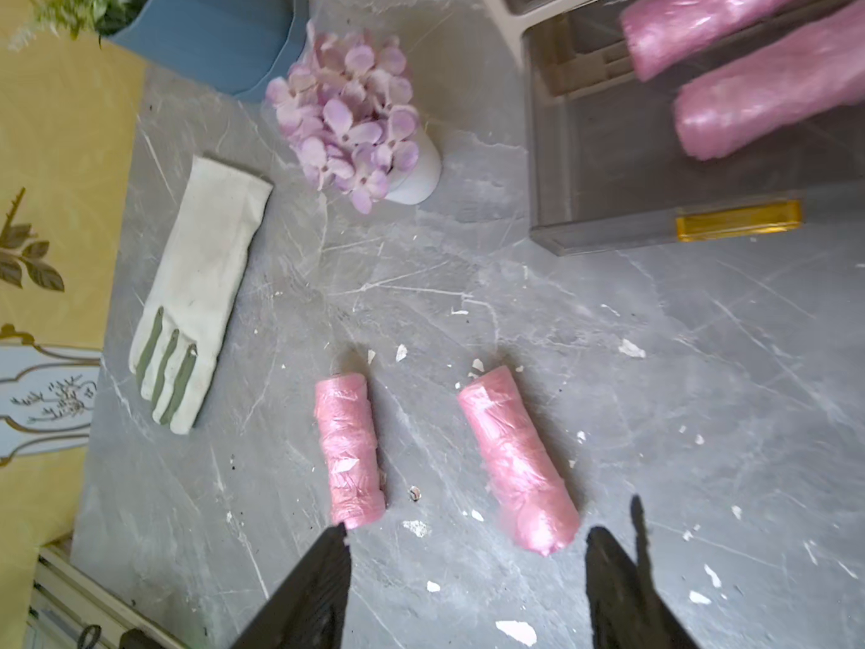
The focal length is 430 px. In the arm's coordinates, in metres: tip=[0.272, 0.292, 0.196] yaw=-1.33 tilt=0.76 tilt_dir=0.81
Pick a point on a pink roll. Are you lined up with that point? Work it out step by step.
Pink roll: at (541, 519)
Where the gripper would land, going straight down: (601, 443)
Offset right in the image ≈ -0.029 m
Offset up in the image ≈ -0.037 m
Image right, in the arm's axes = (cos(yaw), sin(yaw)) = (cos(-1.33), sin(-1.33)) = (0.238, -0.971)
Image up, in the arm's axes = (-sin(yaw), cos(yaw)) = (0.971, 0.238)
Move = offset right * image right + offset up * image up = -0.029 * (0.238, -0.971) + (-0.037) * (0.971, 0.238) = (-0.043, 0.019) m
Target = tip + move = (0.272, 0.292) + (-0.043, 0.019) = (0.229, 0.311) m
Length of the move = sqrt((-0.043)^2 + 0.019^2) = 0.047 m
Lined up (within 0.02 m)? 0.047 >= 0.02, so no
